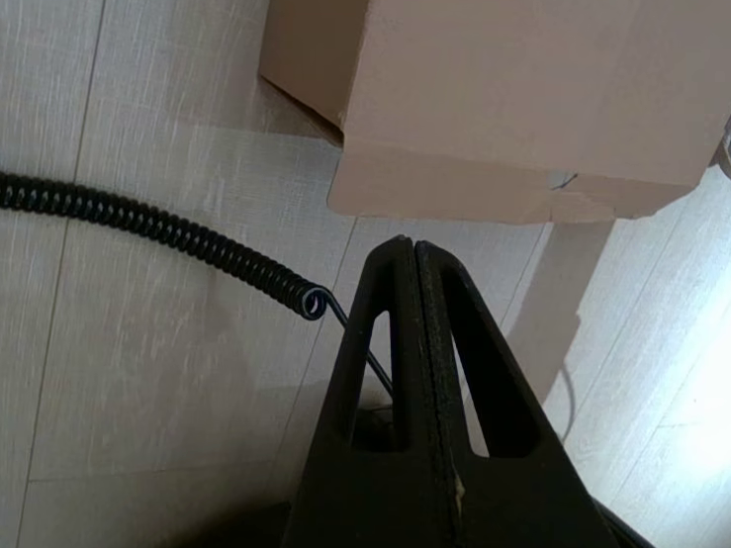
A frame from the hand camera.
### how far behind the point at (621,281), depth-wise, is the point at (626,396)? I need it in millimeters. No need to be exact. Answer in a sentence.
Relative to the point at (621,281), the point at (626,396) is further back by 115 mm.

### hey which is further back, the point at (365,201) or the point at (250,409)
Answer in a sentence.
Between the point at (365,201) and the point at (250,409), the object deeper in the scene is the point at (250,409).

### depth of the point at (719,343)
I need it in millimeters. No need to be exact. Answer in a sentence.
From where the picture was taken, the point at (719,343) is about 889 mm away.

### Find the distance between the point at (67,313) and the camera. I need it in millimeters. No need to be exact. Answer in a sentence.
The range from the camera to the point at (67,313) is 446 mm.

